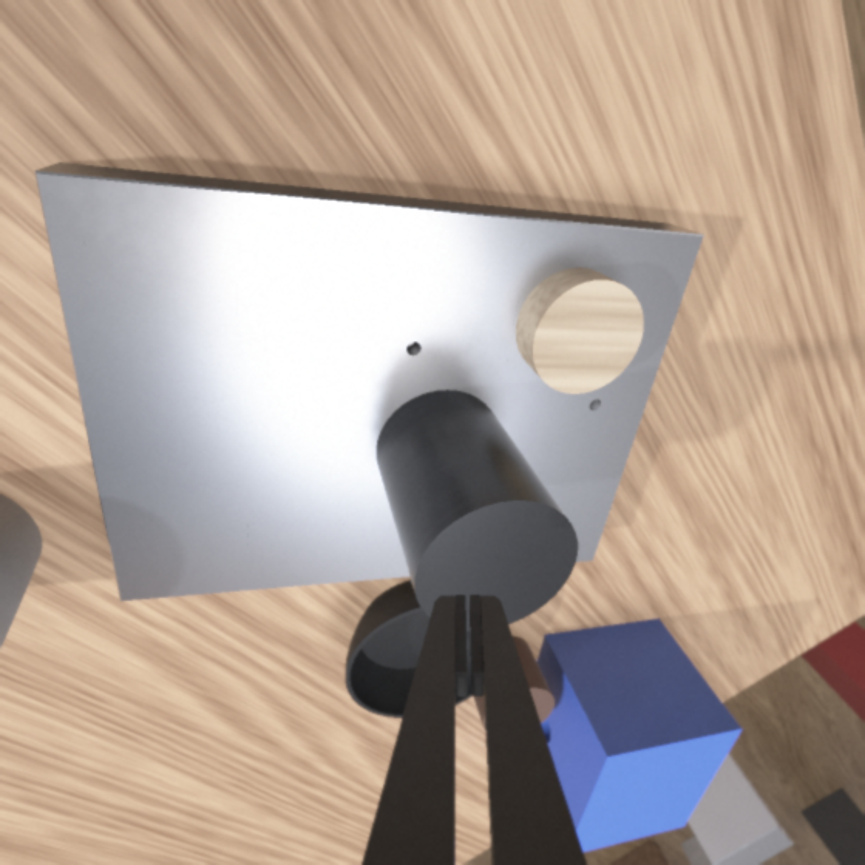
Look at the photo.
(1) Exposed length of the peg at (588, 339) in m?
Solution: 0.013
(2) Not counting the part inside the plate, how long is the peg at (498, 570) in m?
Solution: 0.055
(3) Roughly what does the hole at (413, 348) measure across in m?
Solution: 0.004
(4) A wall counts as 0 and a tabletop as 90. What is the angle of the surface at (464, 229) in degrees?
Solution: 90
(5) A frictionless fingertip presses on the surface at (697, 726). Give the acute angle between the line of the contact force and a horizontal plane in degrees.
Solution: 0
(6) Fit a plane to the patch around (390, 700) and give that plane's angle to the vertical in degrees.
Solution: 14
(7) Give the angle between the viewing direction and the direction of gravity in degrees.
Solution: 34
